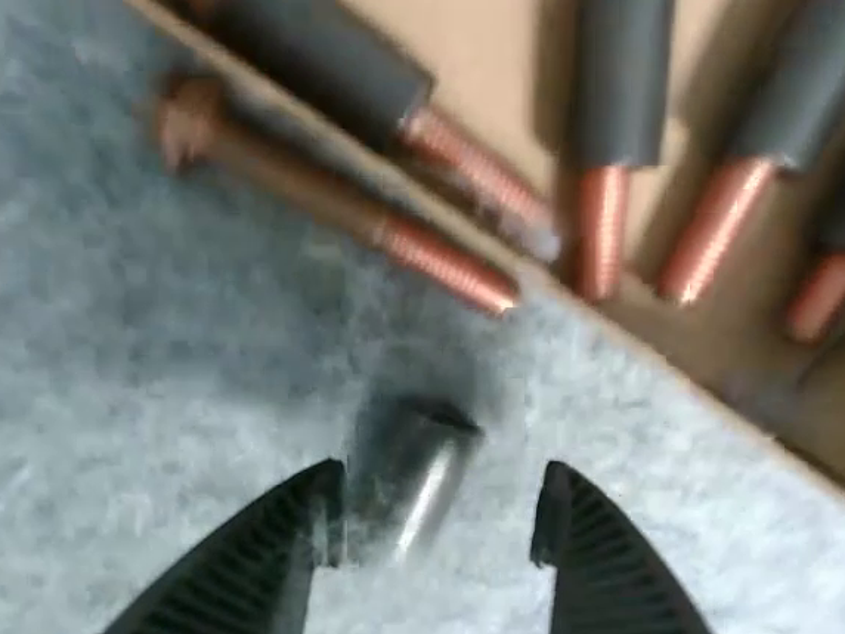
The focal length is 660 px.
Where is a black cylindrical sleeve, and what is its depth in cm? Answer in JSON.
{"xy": [624, 36], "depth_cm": 10.9}
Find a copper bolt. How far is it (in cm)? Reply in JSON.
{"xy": [734, 191], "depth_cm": 11.9}
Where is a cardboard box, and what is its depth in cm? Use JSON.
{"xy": [498, 58], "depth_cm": 12.4}
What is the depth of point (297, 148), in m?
0.124
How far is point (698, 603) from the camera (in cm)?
14.8
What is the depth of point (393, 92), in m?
0.110
